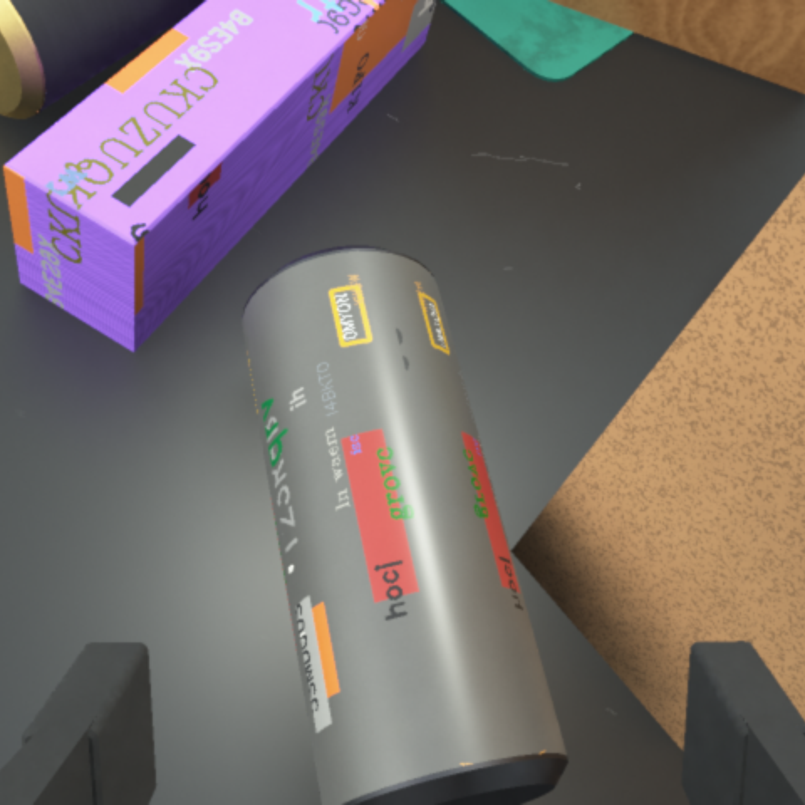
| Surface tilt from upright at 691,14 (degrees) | 0 |
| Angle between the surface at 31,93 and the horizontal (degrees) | 84 |
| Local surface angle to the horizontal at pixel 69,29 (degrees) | 67 |
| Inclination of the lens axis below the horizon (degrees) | 57 |
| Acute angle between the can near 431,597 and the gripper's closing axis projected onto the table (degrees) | 77 |
